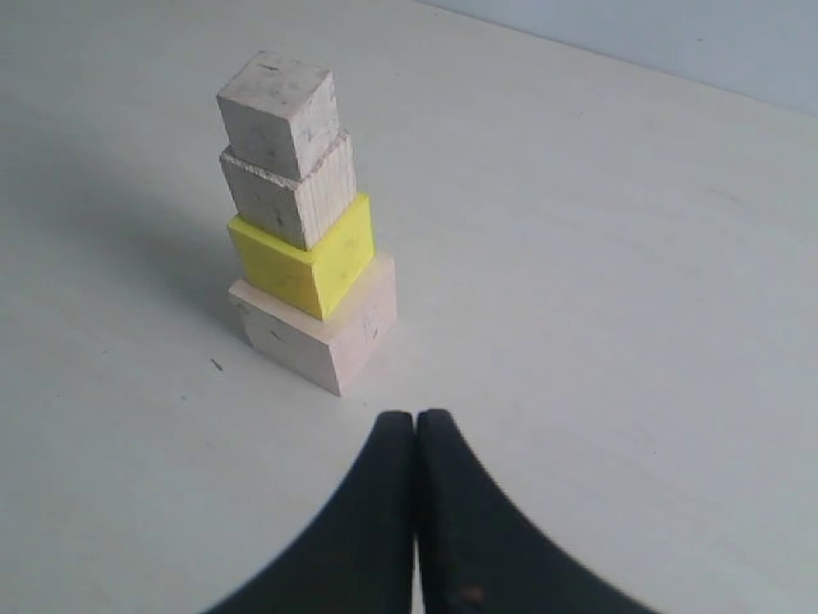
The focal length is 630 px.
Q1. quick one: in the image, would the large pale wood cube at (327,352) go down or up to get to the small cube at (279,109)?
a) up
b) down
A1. a) up

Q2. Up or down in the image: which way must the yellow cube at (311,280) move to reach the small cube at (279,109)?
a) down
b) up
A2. b) up

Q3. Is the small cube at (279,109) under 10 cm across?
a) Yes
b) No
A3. a) Yes

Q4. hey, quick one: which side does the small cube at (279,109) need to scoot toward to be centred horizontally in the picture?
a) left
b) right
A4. b) right

